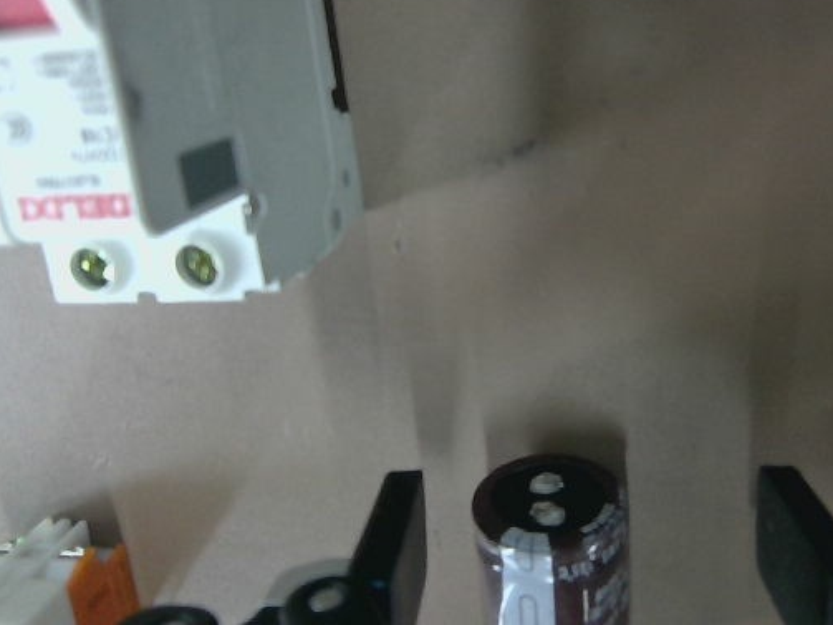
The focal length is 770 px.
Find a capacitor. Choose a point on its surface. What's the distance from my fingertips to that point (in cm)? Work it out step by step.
Where the fingertips would meet: pixel (587, 505), depth ≈ 16.0 cm
Capacitor: pixel (552, 547), depth ≈ 13.9 cm
Forward = object depth − fingertip depth = 13.9 − 16.0 = -2.1 cm
Right of the fingertips ≈ -0.8 cm
Down from the fingertips ≈ 0.0 cm
Total distance = √(forward² + right² + down²) = √((-2.1)² + (-0.8)² + 0.0²) = 2.2 cm
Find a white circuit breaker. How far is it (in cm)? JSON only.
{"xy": [178, 62], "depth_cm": 9.5}
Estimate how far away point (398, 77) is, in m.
0.146
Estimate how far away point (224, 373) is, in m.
0.170
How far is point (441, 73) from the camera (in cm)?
14.4
